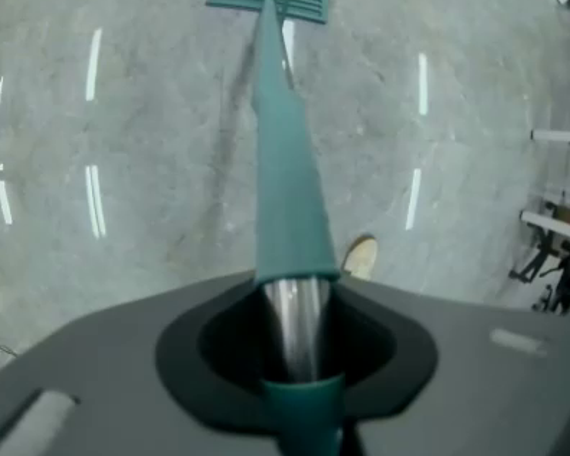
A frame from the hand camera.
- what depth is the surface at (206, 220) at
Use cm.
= 58.6
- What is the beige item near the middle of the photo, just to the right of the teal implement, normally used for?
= Covering and protecting a foot.
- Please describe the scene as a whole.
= The camera looks down on a shiny grey floor that reflects several bright strips of light. A long teal implement with a metallic section extends from a dark grey and black mount toward a slatted teal piece at the top of the view. The tip of a light-coloured shoe is visible near the centre, and some dark equipment stands at the right edge.
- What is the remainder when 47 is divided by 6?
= The remainder is 5.
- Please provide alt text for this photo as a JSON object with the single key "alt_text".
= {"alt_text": "Wrist-camera view of a teal tool with a metallic section extending over a shiny grey floor, with a beige shoe tip nearby."}
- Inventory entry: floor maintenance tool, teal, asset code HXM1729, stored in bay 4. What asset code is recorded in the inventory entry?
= The recorded asset code is HXM1729.
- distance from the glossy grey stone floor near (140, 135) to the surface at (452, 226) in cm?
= 116.3
